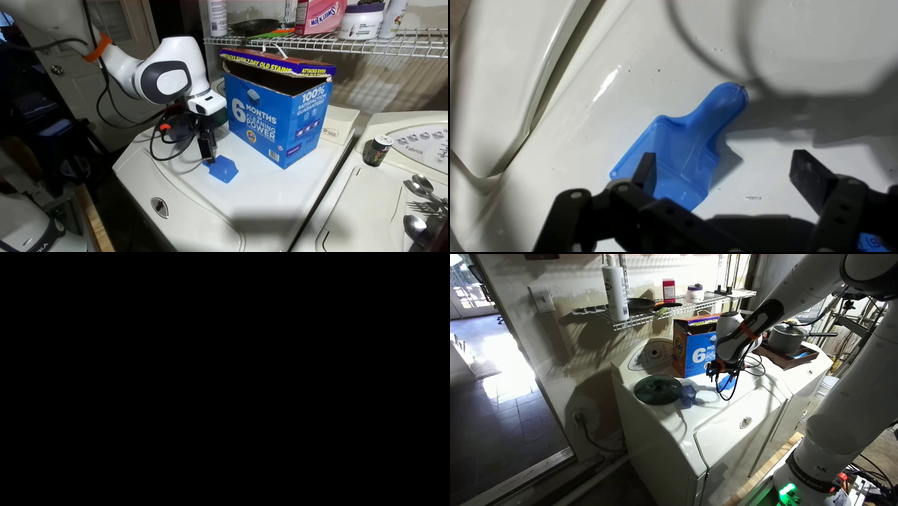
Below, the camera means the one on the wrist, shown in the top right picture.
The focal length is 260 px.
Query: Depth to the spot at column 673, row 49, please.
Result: ~17 cm.
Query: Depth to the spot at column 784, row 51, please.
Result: ~16 cm.
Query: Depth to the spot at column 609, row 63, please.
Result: ~18 cm.
